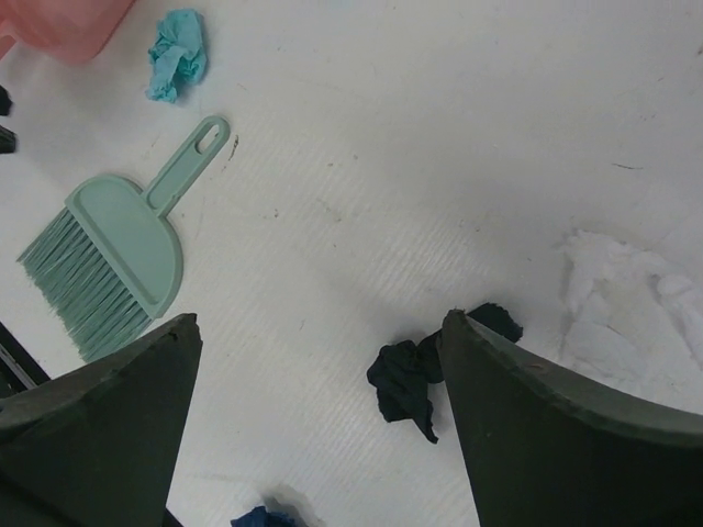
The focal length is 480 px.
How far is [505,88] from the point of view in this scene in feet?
0.877

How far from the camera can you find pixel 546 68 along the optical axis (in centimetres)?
26.2

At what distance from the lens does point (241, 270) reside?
0.310m

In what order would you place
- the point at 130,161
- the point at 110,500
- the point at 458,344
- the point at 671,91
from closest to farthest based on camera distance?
the point at 110,500
the point at 458,344
the point at 671,91
the point at 130,161

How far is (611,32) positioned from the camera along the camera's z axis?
254 millimetres

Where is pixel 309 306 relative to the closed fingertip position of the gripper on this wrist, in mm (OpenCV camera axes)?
(-16, 9, 147)

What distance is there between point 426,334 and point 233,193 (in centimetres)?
15.6

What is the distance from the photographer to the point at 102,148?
0.344 meters

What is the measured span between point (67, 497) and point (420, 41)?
0.283 m

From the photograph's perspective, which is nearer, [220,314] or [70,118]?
[220,314]

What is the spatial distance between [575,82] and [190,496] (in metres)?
0.349

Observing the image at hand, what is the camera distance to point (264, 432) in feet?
0.989

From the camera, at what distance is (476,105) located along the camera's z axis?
271 millimetres

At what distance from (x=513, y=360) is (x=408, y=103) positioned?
0.695ft

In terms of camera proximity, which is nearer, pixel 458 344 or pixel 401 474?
pixel 458 344

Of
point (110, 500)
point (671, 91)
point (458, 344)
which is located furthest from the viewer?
point (671, 91)

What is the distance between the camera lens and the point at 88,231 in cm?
34.0

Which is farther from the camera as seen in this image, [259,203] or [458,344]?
[259,203]

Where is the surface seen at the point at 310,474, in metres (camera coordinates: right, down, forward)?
(-0.027, 0.132, 0.292)

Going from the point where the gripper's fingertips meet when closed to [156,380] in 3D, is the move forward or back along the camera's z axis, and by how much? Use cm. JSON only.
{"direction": "back", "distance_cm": 4.2}

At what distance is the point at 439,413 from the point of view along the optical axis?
27.2cm

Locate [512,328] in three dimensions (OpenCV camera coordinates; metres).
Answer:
(0.085, 0.035, 0.258)

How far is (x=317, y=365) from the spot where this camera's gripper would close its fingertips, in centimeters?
15.1

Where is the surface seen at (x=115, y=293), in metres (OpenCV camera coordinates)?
(-0.175, 0.022, 0.335)

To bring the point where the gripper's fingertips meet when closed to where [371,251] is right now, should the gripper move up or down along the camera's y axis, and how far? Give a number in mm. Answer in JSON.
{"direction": "up", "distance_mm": 25}

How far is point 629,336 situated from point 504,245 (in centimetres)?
7.7

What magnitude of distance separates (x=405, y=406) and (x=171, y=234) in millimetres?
195
